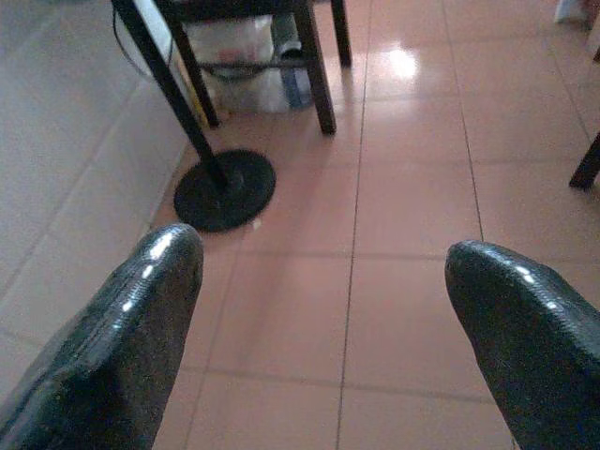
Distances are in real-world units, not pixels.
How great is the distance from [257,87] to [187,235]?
1148mm

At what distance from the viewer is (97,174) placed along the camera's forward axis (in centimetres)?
86.2

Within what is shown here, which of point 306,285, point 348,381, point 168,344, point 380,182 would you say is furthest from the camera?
point 380,182

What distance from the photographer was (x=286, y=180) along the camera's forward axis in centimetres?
103.3

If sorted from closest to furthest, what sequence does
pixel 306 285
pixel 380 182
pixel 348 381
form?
pixel 348 381
pixel 306 285
pixel 380 182

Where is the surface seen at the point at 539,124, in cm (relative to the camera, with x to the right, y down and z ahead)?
(60.4, -25.8, 97.3)

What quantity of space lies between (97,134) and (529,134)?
1.041 metres

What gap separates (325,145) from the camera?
1.082m

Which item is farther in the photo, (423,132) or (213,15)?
(423,132)

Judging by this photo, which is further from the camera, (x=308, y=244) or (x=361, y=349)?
(x=308, y=244)

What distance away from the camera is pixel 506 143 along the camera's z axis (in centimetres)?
95.7

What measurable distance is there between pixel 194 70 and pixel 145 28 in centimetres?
35.2

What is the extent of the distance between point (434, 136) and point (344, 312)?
541mm

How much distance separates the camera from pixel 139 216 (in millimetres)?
989

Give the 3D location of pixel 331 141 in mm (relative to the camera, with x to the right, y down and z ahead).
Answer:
(79, -239, 1091)

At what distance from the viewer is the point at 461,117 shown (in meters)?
1.043

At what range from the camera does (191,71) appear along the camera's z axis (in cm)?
104.5

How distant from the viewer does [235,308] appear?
856 mm

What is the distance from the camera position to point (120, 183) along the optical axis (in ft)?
3.036

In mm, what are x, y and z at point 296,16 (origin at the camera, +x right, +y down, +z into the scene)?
(-16, -464, 845)

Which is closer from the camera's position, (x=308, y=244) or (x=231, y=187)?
(x=308, y=244)

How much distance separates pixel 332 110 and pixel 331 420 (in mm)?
789

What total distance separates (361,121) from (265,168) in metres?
0.317
